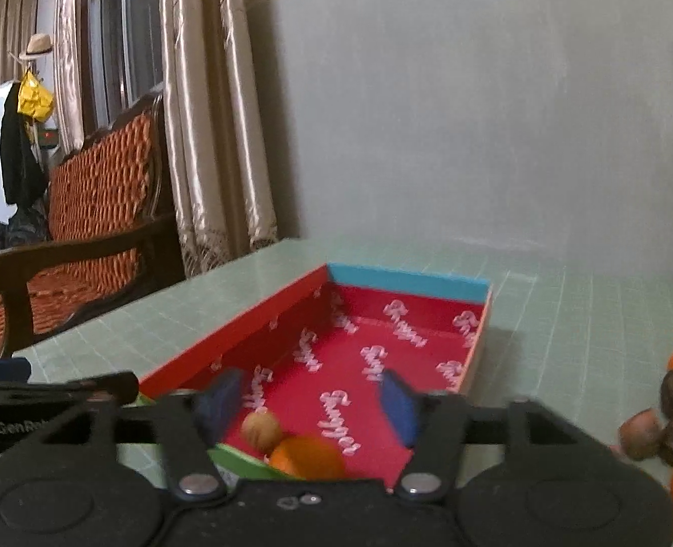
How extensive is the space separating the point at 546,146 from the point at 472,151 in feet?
0.37

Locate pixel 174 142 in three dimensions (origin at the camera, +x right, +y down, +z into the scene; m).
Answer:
(-0.317, -0.265, 0.663)

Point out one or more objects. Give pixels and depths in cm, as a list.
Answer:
- small tan fruit (261,432): 19.9 cm
- shallow red box (427,285): 32.6 cm

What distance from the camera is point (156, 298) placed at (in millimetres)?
470

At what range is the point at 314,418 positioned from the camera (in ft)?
0.79

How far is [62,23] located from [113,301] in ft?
5.89

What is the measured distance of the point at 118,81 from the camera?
1538 millimetres

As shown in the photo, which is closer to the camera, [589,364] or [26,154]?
[589,364]

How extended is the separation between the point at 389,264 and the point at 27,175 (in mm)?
2214

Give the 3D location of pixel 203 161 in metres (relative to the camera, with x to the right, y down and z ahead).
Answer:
(-0.253, -0.218, 0.664)

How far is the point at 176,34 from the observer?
0.57 metres

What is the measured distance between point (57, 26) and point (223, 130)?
1.83m

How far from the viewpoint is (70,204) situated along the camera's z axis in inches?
51.29

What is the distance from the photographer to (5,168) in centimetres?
150.7

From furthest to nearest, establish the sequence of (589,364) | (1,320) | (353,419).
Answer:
(1,320)
(589,364)
(353,419)

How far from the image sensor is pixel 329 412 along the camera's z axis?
0.24m

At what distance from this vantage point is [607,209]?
0.40m

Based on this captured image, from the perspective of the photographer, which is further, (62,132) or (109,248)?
(62,132)
